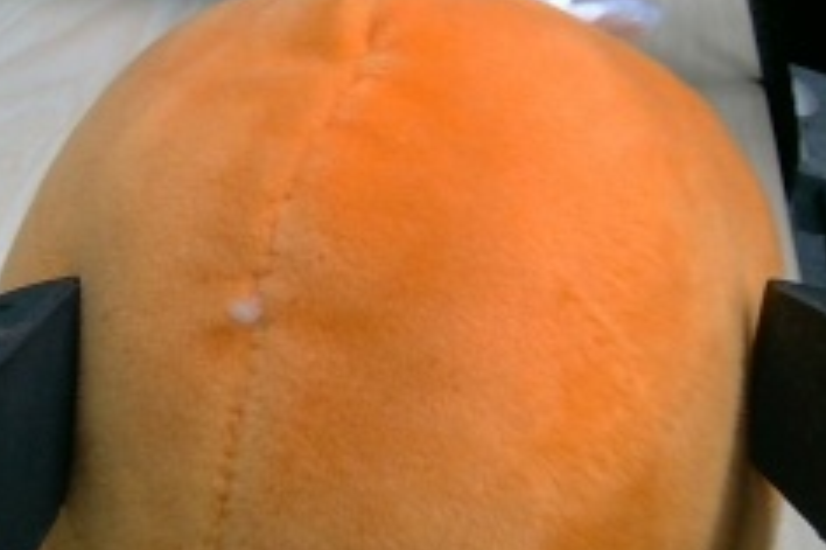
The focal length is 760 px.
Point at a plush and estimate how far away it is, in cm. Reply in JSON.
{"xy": [397, 211], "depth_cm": 7.7}
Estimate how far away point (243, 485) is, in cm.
7.5
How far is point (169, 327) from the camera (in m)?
0.081
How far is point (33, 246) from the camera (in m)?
0.100
